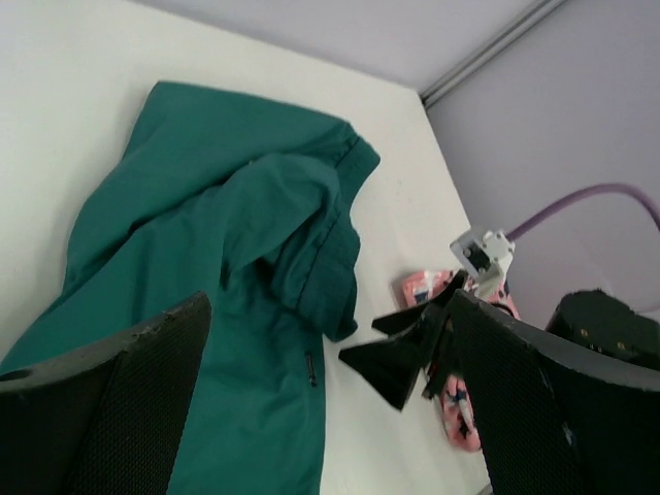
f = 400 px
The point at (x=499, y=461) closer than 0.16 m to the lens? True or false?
True

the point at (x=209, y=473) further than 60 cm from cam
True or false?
False

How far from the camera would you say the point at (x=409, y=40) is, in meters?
Close to 0.719 m.

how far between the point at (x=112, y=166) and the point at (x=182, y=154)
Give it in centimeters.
Best guess: 7.1 cm.

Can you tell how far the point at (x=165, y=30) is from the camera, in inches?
Close to 19.4 in.

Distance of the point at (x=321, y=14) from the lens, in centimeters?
The point at (x=321, y=14) sits about 60.0 cm away.

